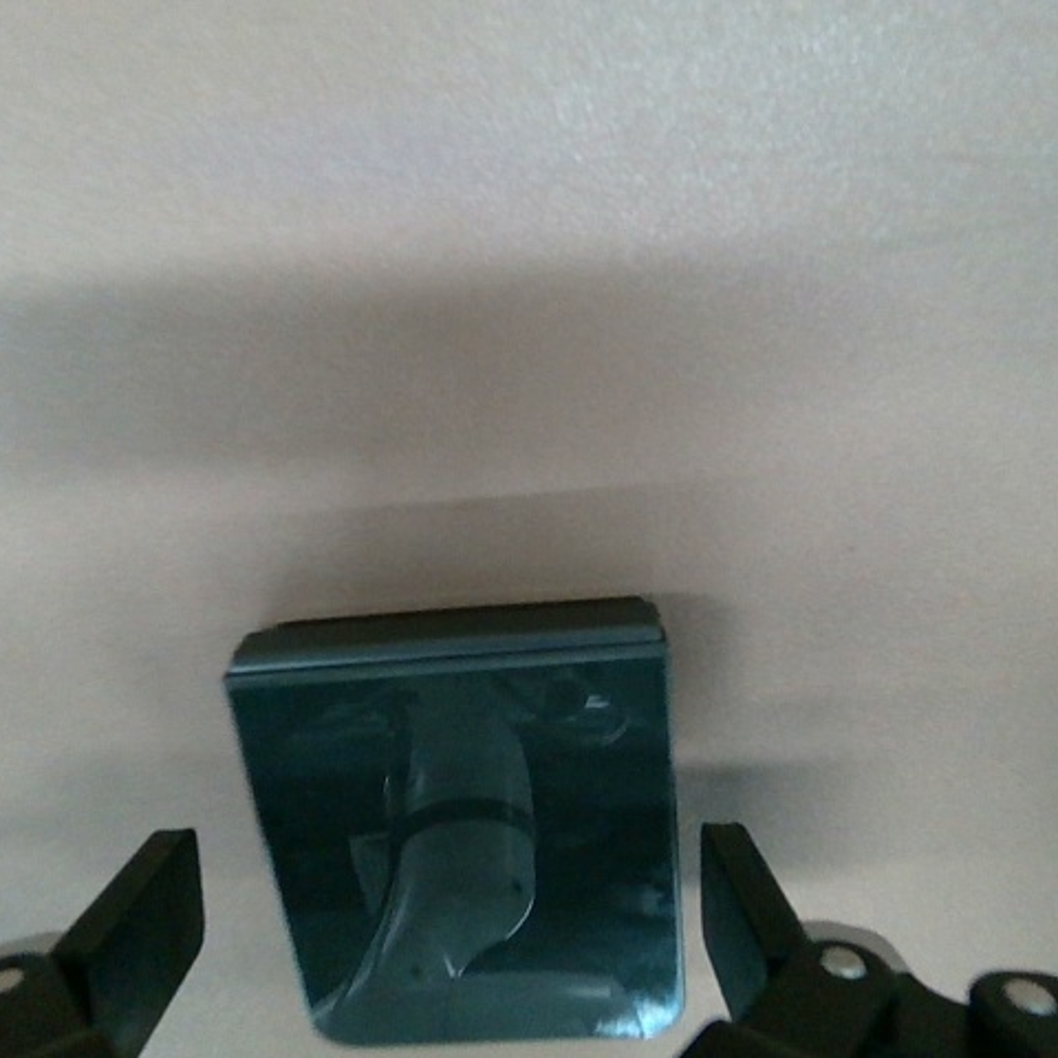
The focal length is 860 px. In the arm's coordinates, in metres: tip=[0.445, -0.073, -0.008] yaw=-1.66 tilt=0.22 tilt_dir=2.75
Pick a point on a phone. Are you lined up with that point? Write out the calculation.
Phone: at (457, 838)
Spot straight below the gripper: (451, 843)
Offset right in the picture: about 0.004 m
Offset up in the picture: about 0.014 m
Picture right, in the arm's axes = (cos(yaw), sin(yaw)) = (cos(-1.66), sin(-1.66)) = (-0.089, -0.996)
Picture up, in the arm's axes = (-sin(yaw), cos(yaw)) = (0.996, -0.089)
Move = offset right * picture right + offset up * picture up = 0.004 * (-0.089, -0.996) + 0.014 * (0.996, -0.089) = (0.014, -0.005) m
New position = tip + move = (0.445, -0.073) + (0.014, -0.005) = (0.459, -0.078) m
Length of the move = sqrt(0.014^2 + (-0.005)^2) = 0.015 m
Lined up (within 0.02 m)? 0.015 < 0.02, so yes
